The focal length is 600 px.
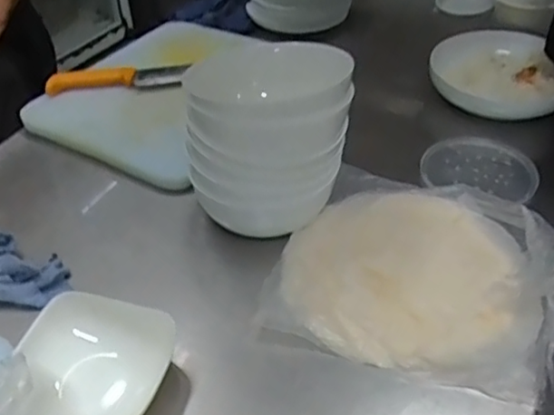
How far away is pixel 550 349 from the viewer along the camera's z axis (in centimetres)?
56.3

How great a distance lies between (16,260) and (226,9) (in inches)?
26.92

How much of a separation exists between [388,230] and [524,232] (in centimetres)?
14.7

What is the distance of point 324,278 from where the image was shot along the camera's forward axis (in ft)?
2.14

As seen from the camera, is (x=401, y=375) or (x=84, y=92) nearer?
(x=401, y=375)

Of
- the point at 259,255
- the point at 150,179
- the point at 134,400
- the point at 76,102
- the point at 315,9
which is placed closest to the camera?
the point at 134,400

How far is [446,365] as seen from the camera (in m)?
0.58

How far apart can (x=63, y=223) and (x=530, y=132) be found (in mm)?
671

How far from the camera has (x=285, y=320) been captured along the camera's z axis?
628 mm

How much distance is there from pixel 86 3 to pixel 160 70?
1.17m

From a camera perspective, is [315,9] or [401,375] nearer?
[401,375]

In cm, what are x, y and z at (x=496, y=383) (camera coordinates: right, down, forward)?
(20.5, 16.5, 56.5)

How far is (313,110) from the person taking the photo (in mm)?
618

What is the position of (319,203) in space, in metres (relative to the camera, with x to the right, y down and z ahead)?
(0.051, -0.005, 0.724)

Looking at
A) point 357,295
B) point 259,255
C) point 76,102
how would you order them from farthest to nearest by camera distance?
point 76,102, point 259,255, point 357,295

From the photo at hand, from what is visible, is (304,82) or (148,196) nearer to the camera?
(304,82)

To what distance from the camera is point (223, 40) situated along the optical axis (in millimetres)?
1031

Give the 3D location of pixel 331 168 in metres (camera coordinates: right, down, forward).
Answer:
(0.064, -0.045, 0.705)

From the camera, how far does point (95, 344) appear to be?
584 mm

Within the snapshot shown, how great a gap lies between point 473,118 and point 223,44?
16.94 inches

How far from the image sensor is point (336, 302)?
62.8 centimetres

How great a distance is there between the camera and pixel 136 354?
581mm

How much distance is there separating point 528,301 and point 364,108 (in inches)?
40.19
